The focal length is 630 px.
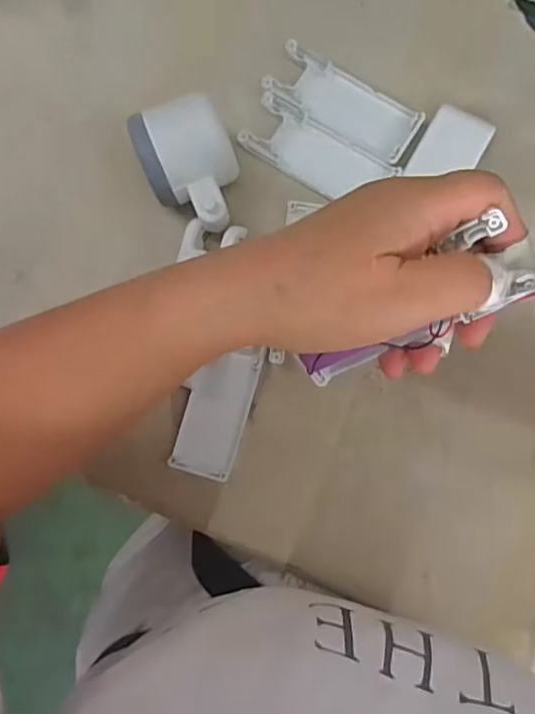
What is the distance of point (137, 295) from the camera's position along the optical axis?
0.24 meters

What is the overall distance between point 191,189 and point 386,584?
0.27m

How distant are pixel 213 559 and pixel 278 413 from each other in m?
0.11

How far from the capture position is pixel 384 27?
0.42 meters

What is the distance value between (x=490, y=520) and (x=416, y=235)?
0.779 ft

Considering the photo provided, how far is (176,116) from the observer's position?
370 mm

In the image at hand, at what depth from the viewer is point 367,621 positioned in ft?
0.86

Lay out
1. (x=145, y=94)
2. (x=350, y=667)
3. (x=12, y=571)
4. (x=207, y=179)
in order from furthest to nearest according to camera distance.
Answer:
(x=12, y=571) > (x=145, y=94) > (x=207, y=179) > (x=350, y=667)

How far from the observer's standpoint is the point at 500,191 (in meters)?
0.23

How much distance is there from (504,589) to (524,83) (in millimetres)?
320

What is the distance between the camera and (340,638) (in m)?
0.25

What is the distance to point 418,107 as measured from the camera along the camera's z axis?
1.344ft

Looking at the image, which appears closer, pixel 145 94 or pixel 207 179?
pixel 207 179

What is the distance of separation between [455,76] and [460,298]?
0.26 m

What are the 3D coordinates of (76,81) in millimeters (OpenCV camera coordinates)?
(-129, -187, 426)

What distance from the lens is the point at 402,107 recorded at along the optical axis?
40.5cm

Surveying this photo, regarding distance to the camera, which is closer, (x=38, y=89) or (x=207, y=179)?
(x=207, y=179)

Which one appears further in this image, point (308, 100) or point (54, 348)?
point (308, 100)

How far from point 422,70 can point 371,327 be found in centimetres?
27.5

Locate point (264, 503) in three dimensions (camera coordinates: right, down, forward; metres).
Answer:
(-0.002, 0.092, 0.398)

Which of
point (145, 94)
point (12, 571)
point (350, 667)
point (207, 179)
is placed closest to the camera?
point (350, 667)

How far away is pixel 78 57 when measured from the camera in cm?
42.8

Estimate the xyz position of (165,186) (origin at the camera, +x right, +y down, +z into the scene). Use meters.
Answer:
(-0.061, -0.103, 0.378)
